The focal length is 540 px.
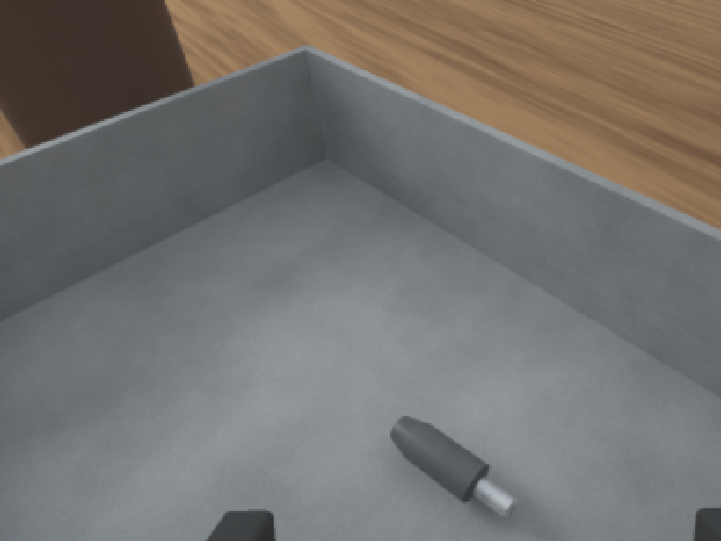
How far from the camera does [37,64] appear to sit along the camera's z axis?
0.23 metres

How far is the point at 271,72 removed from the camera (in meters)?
0.23

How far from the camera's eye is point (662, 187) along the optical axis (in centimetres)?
22.3

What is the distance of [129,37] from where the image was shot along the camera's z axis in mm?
237

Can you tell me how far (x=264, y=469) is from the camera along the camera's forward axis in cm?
14.6

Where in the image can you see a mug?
(50, 9)

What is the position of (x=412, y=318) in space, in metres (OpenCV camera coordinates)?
(0.018, 0.017, 0.180)

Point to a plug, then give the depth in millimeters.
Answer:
(449, 464), 128 millimeters

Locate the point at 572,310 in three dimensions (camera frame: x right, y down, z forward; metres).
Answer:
(0.072, 0.014, 0.174)

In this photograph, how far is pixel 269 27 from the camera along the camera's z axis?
40.3 cm

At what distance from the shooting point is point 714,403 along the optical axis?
0.462 feet

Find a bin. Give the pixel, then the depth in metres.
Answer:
(280, 375), 0.170 metres

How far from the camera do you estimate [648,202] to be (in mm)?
135
